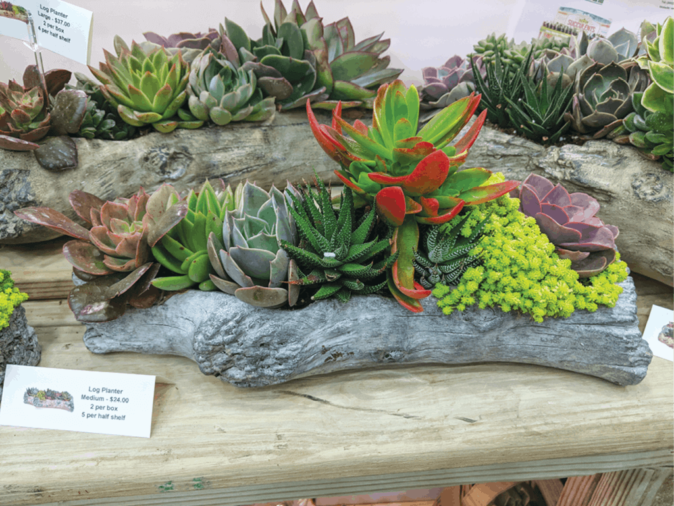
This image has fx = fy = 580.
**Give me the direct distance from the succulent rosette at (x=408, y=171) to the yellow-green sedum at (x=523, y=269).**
3.8 in

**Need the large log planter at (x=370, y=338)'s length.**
14.3 in

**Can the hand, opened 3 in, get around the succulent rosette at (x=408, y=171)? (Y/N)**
N

